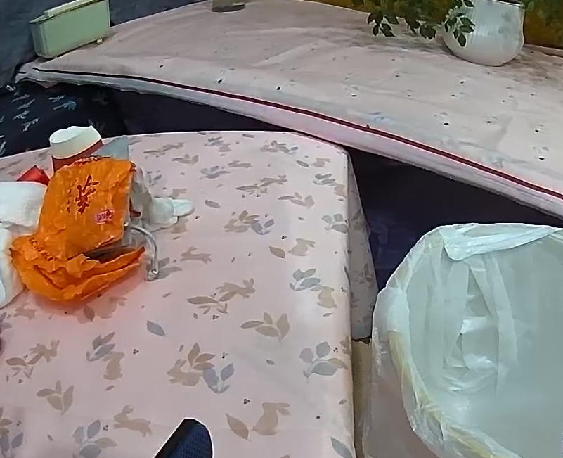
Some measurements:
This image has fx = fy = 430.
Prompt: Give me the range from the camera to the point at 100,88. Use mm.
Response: Roughly 868 mm.

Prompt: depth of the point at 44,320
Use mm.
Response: Roughly 321 mm.

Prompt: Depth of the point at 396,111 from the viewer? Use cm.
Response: Roughly 50.0 cm.

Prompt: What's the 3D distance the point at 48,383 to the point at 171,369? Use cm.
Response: Roughly 10.1 cm.

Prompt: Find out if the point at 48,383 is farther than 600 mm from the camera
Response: No.

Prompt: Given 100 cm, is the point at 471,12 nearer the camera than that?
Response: Yes.

